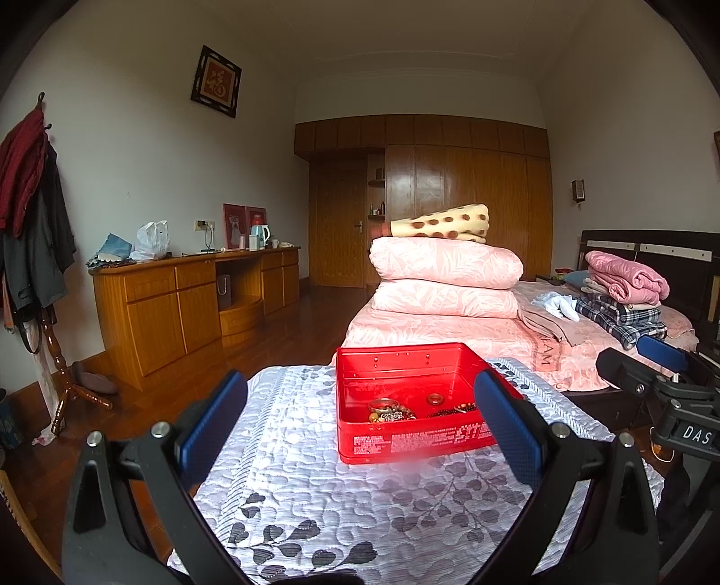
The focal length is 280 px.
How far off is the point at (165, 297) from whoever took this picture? 4.3 feet.
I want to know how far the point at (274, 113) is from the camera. 9.7 feet.
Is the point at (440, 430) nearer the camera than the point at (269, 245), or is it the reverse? The point at (440, 430).
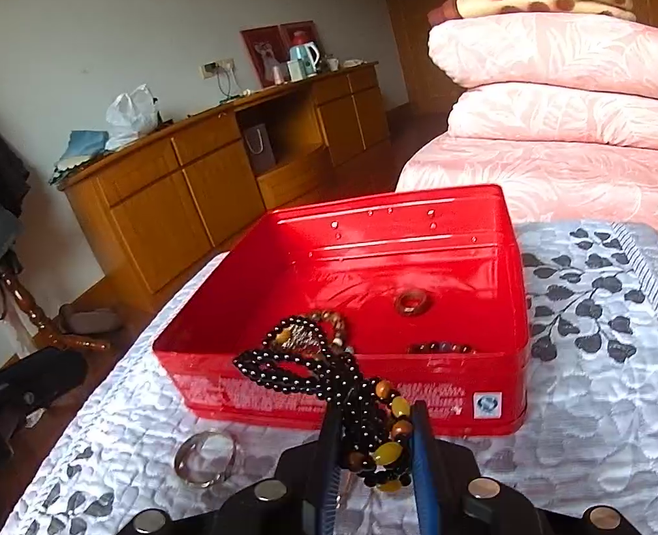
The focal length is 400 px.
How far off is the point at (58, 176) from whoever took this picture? 4.6 feet.
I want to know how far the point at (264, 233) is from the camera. 1.4 feet.
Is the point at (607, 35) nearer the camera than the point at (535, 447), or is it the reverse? The point at (535, 447).
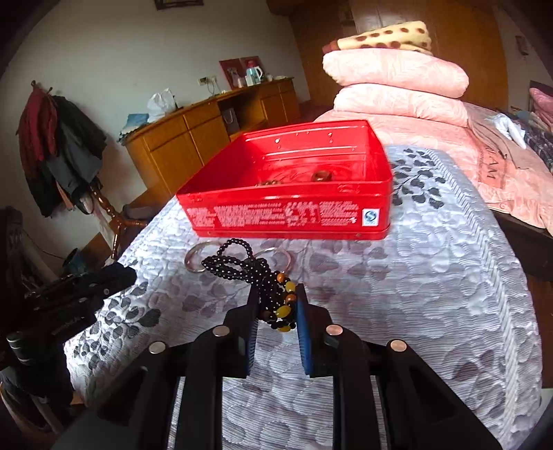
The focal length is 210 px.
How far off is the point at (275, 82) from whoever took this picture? 6.9 feet.
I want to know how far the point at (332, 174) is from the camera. 1.1 feet.
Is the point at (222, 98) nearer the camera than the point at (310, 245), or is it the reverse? The point at (310, 245).
